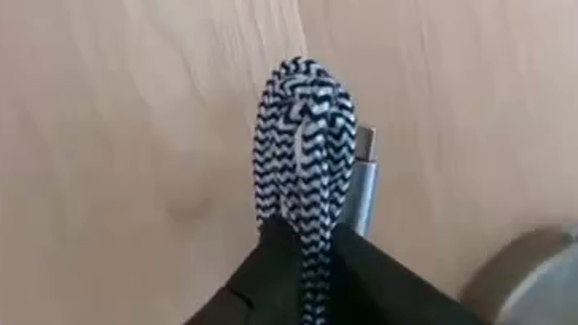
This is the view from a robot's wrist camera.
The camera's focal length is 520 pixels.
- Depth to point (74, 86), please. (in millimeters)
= 122
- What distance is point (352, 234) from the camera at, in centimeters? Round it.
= 10
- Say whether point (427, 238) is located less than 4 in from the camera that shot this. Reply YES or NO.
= NO
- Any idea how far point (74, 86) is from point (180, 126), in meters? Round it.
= 0.03
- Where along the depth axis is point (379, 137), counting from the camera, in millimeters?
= 145
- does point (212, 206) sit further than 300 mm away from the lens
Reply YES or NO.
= NO
